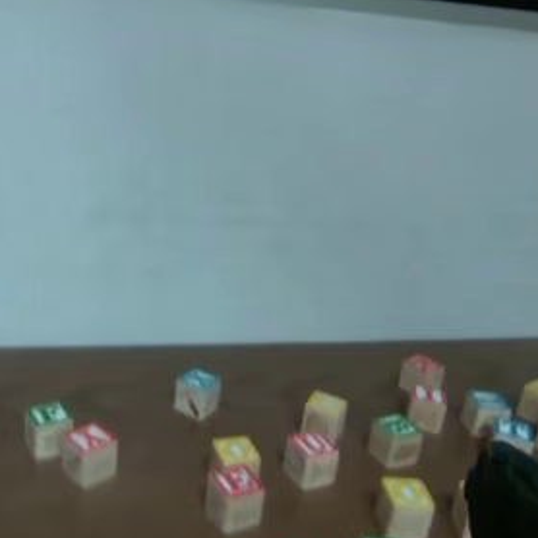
Operator: Please work out how wide the block at (91, 442) is.
Robot: 1.6 inches
